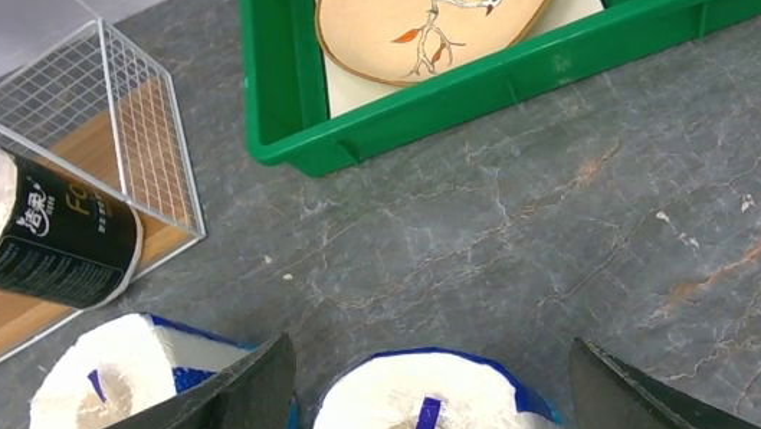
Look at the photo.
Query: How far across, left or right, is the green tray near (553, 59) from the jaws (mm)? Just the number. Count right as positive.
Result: 77
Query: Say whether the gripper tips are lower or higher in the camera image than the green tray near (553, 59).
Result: lower
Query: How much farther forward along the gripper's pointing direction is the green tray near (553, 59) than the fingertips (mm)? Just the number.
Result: 254
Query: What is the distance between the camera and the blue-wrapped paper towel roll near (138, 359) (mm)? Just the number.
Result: 301
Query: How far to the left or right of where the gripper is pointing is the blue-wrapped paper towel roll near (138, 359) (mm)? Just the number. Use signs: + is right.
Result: -159
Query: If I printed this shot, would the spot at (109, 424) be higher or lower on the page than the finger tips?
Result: lower
